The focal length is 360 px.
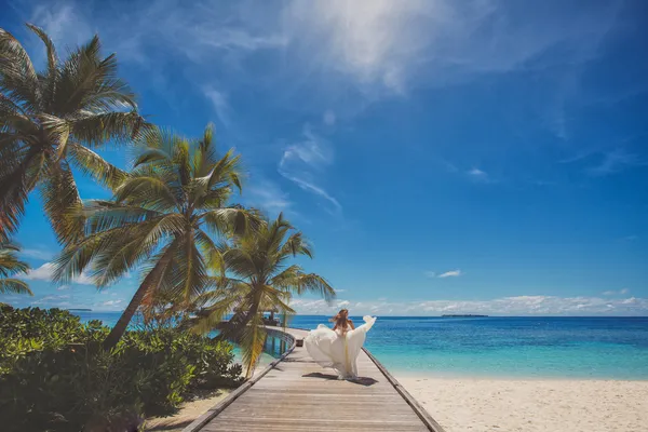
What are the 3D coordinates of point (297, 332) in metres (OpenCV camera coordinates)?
(-1.80, 7.91, 24.45)

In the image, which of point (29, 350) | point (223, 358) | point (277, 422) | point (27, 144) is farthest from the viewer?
point (223, 358)

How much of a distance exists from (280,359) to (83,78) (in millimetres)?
9219

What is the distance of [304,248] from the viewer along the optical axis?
15680 mm

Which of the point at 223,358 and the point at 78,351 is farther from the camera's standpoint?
the point at 223,358

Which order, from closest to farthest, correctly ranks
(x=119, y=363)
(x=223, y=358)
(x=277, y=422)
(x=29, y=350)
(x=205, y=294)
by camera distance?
1. (x=277, y=422)
2. (x=29, y=350)
3. (x=119, y=363)
4. (x=223, y=358)
5. (x=205, y=294)

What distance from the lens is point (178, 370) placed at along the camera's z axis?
832 centimetres

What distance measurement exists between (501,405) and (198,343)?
9538mm

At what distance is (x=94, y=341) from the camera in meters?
8.01

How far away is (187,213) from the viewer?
9.82 meters

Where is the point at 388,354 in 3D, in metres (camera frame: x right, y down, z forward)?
(4.65, 10.05, 26.00)

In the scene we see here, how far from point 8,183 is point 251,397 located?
7.53 meters

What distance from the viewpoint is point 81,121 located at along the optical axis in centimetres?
891

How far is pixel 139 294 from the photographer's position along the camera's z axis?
28.9 ft

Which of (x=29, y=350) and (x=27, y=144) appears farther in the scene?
(x=27, y=144)

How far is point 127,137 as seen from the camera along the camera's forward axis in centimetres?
963

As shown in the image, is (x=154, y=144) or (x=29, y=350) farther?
(x=154, y=144)

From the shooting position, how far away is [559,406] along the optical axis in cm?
1130

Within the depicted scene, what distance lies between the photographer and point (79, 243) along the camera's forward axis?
26.1 feet

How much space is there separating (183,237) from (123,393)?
3864 mm

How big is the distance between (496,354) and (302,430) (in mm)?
26657

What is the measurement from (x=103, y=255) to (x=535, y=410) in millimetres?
12892

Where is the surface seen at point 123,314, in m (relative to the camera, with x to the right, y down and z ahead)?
(-4.72, 2.33, 8.45)
